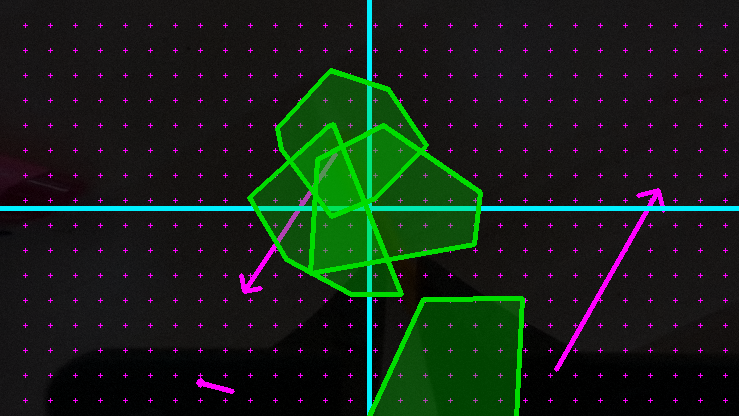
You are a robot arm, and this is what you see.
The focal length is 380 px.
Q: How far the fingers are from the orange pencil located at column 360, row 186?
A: 3.0 centimeters
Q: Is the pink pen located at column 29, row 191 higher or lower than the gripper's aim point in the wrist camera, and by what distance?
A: up 2.9 centimeters
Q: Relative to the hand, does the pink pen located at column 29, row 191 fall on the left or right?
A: left
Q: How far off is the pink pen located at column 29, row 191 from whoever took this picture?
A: 8.9 centimeters
